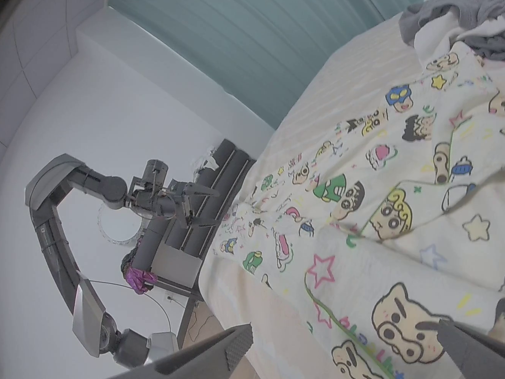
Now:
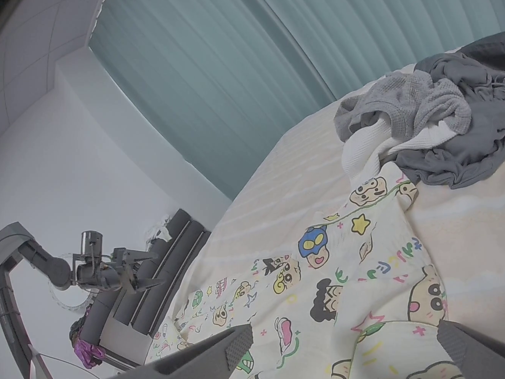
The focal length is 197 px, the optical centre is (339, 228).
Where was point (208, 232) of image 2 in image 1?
[253, 159]
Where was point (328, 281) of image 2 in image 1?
[416, 116]
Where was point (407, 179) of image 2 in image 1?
[475, 53]
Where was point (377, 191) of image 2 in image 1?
[450, 62]
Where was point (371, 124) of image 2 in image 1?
[441, 16]
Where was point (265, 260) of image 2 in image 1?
[349, 121]
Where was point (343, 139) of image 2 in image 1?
[408, 38]
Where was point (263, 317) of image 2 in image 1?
[353, 153]
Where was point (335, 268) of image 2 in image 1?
[422, 106]
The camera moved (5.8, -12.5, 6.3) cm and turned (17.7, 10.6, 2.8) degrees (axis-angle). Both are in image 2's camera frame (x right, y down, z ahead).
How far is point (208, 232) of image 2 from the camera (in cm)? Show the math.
Same point in image 1: (253, 159)
Lens distortion: too large to triangulate
Depth: about 185.9 cm
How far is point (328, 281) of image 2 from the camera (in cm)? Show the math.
Same point in image 1: (416, 116)
Lens distortion: too large to triangulate
Depth: about 20.3 cm
